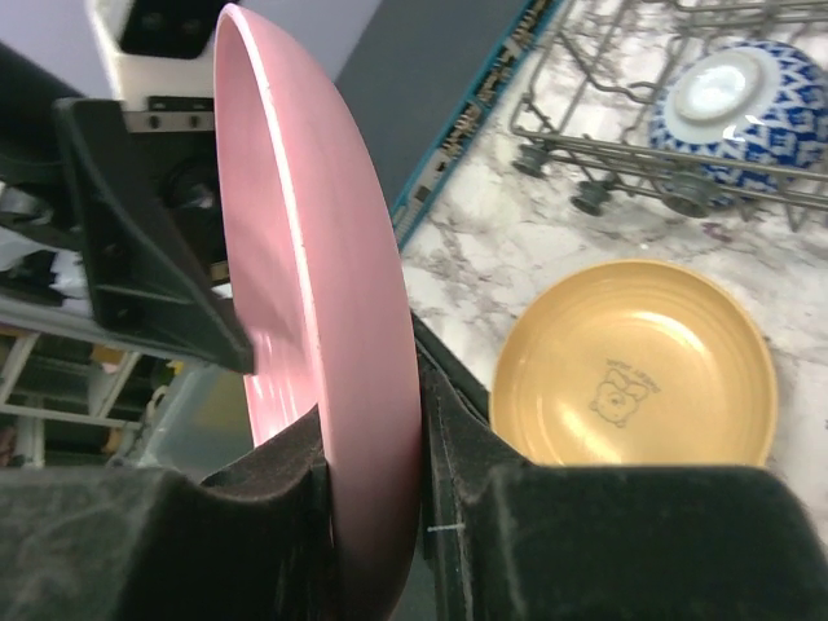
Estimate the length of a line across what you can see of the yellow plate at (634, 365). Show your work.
Physical span: about 19.2 cm
Opposite edges: (498, 361), (771, 363)
Span in the image = sqrt((771 - 498)^2 + (363 - 361)^2) = 273 px
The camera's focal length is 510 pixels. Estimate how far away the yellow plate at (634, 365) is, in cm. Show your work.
Depth = focal length * physical span / span in the image = 510 * 19.2 / 273 = 35.9 cm
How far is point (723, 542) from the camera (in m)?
0.030
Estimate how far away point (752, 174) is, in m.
0.322
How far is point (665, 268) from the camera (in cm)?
35.4
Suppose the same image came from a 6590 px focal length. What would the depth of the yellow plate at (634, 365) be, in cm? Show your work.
Depth = focal length * physical span / span in the image = 6590 * 19.2 / 273 = 463.5 cm
